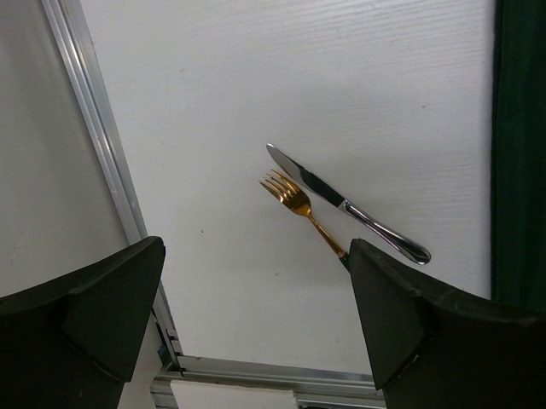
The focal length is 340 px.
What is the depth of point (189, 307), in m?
0.427
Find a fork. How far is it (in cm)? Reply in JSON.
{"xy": [287, 192], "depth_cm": 33.0}
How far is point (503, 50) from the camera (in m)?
0.233
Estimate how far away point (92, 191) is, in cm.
43.2
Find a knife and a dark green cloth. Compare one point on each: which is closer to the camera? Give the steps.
Knife: at (302, 175), depth ≈ 32.0 cm
Dark green cloth: at (518, 166), depth ≈ 25.5 cm
Compare the depths: 25.5 < 32.0
Answer: dark green cloth
